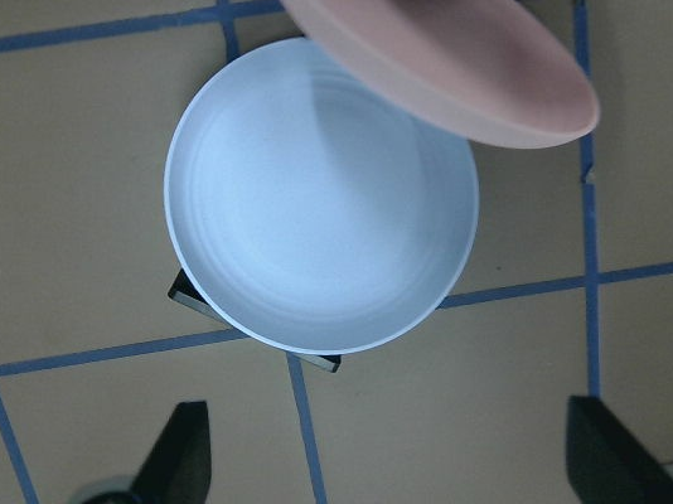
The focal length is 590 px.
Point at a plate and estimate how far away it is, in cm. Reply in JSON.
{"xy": [322, 208], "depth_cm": 42.8}
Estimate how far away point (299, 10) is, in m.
0.26
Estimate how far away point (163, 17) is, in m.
0.40
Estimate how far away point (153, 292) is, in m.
0.46
